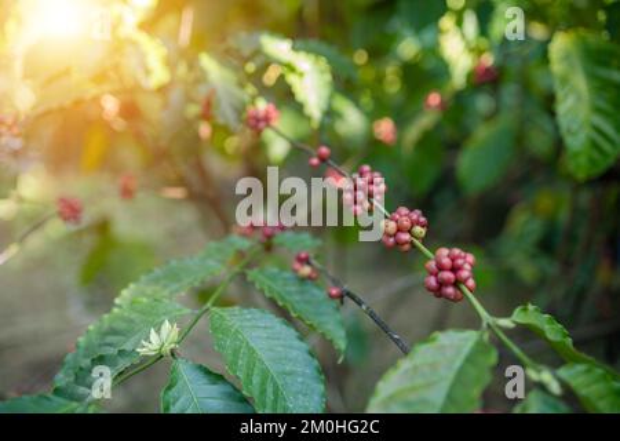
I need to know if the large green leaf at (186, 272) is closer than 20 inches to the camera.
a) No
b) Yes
a
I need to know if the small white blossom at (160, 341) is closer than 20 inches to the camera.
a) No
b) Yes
a
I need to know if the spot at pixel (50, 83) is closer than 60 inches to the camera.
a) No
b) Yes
b
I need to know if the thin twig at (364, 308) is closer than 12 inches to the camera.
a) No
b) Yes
a
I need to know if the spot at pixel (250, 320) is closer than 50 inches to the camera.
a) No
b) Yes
b
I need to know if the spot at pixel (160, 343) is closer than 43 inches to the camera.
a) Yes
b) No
a
